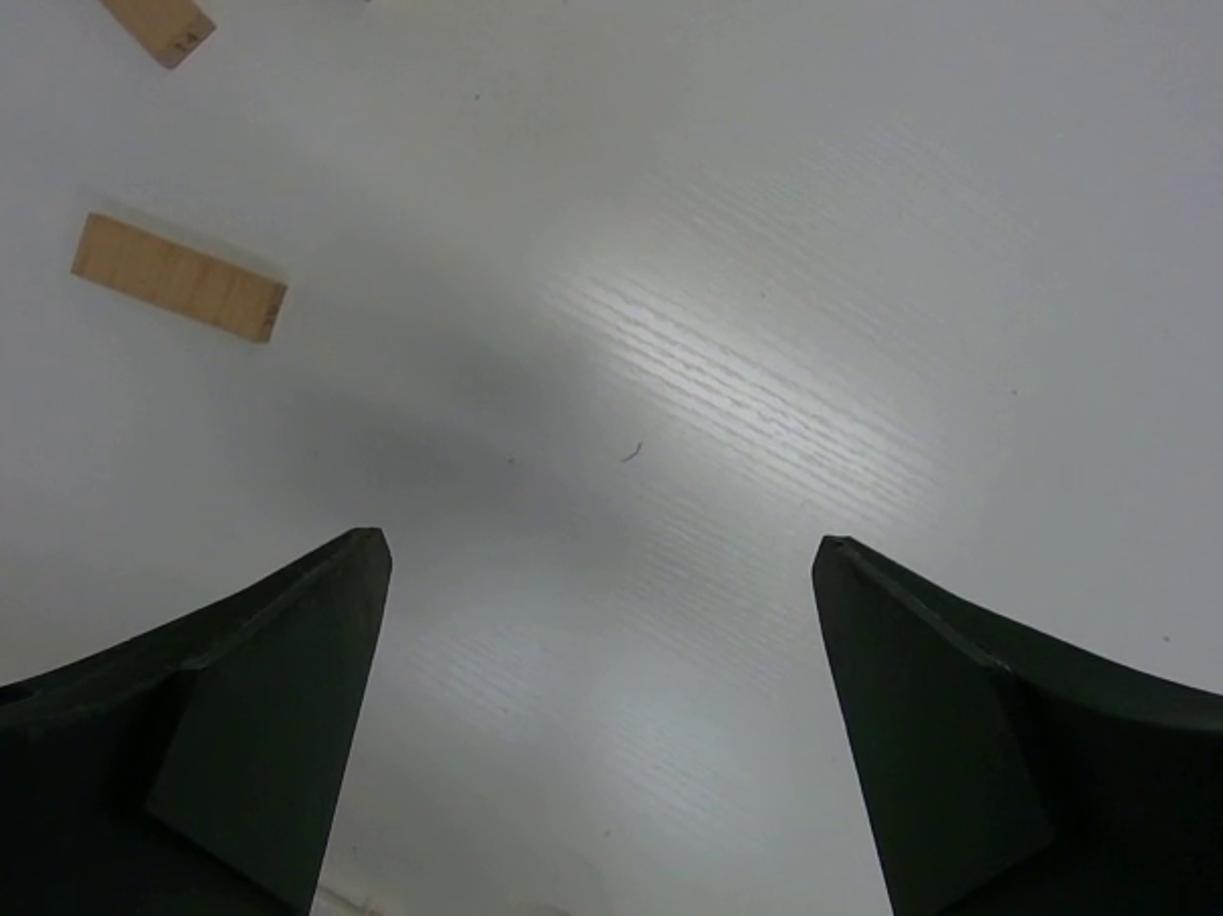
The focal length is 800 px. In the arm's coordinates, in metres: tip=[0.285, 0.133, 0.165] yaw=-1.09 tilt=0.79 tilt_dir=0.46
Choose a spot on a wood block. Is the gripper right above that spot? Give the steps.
Wood block: at (120, 257)
Spot straight below the gripper: (589, 464)
Error right in the image ≈ -0.179 m
Error up in the image ≈ 0.082 m
Image right, in the arm's axes = (cos(yaw), sin(yaw)) = (cos(-1.09), sin(-1.09)) = (0.462, -0.887)
Image up, in the arm's axes = (-sin(yaw), cos(yaw)) = (0.887, 0.462)
Move = error right × image right + error up × image up = -0.179 × (0.462, -0.887) + 0.082 × (0.887, 0.462) = (-0.010, 0.197) m
Goal = tip + move = (0.285, 0.133) + (-0.010, 0.197) = (0.275, 0.330) m
Distance to move = √((-0.010)² + 0.197²) = 0.197 m
Lined up (within 0.02 m)? 0.197 ≥ 0.02, so no
